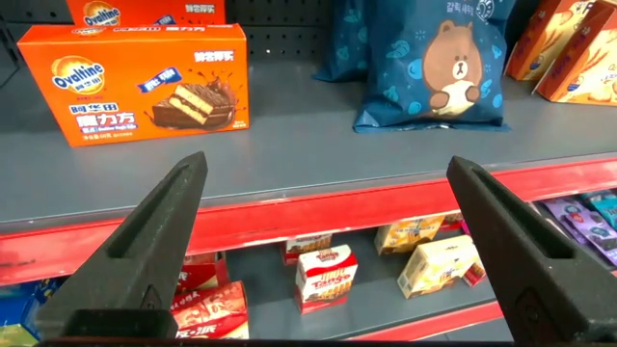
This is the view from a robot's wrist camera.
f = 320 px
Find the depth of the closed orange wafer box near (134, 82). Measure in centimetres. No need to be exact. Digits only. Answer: 30
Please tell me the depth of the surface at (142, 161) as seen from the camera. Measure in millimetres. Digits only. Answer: 312
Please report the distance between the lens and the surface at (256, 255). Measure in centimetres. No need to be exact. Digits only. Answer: 70
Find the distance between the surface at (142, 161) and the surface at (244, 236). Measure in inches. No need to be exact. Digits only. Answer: 5
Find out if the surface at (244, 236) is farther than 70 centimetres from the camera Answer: No
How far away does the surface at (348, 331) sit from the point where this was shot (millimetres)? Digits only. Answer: 623
